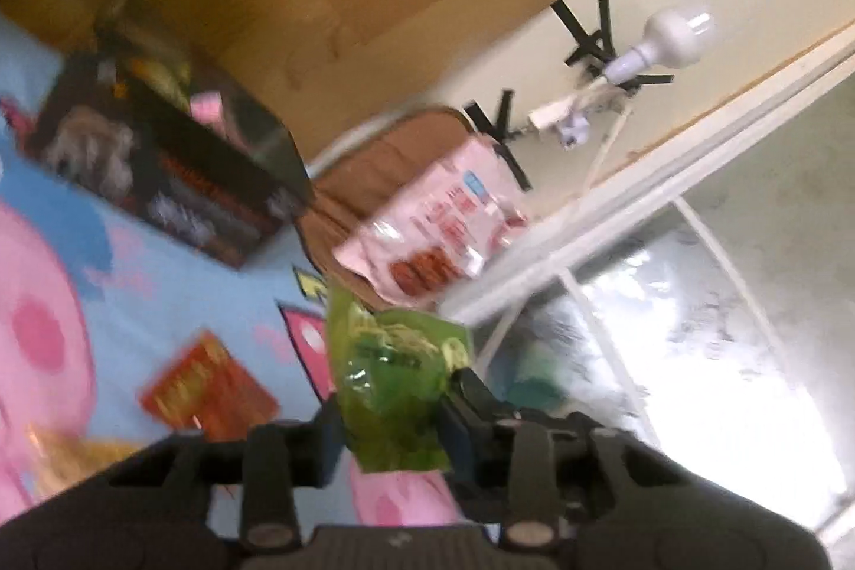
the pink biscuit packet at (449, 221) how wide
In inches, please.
8.9 in.
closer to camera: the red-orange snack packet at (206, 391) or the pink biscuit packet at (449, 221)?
The red-orange snack packet.
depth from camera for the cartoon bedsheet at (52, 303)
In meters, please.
0.159 m.
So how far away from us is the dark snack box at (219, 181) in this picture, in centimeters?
25.2 cm.
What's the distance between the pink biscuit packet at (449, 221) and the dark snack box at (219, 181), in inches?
12.2 in.
